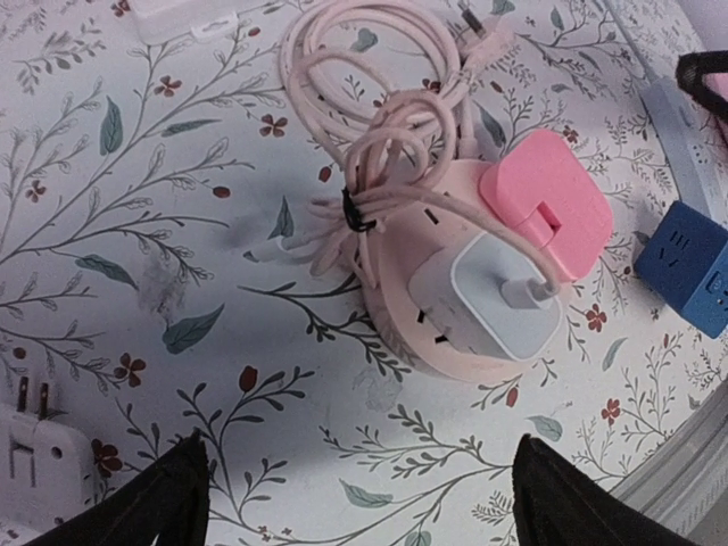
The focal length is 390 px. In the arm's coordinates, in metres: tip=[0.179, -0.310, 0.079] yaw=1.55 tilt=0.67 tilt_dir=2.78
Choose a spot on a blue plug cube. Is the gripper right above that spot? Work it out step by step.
Blue plug cube: at (684, 261)
Where the gripper would land: (319, 412)
Gap right in the image: about 0.207 m
Gap up in the image: about 0.070 m
Image right, in the arm's axes = (cos(yaw), sin(yaw)) = (cos(1.55), sin(1.55)) = (0.021, 1.000)
Image up, in the arm's axes = (-sin(yaw), cos(yaw)) = (-1.000, 0.021)
Move = gap right * image right + gap up * image up = 0.207 * (0.021, 1.000) + 0.070 * (-1.000, 0.021) = (-0.066, 0.208) m
Target = tip + move = (0.179, -0.310) + (-0.066, 0.208) = (0.113, -0.102) m
Length of the move = sqrt((-0.066)^2 + 0.208^2) = 0.218 m
Lined up (within 0.02 m)? 0.218 >= 0.02, so no
